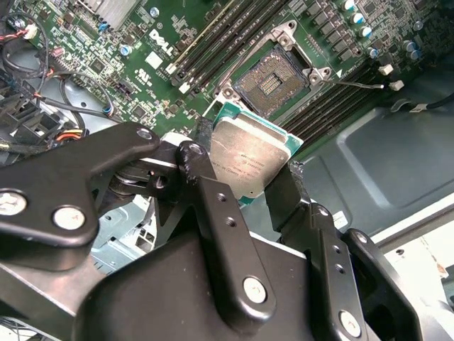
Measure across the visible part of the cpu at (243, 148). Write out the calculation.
Real size ≈ 4.3 cm
Edge pixels: (213, 122), (275, 175)
Apparent size = √((275 − 213)² + (175 − 122)²) = 82 px
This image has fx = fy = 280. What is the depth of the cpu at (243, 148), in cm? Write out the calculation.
Distance from the camera = focal length × real size ÷ apparent size = 280 × 4.3 ÷ 82 = 14.7 cm
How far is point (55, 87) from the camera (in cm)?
29.3
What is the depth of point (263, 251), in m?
0.087
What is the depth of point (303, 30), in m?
0.253
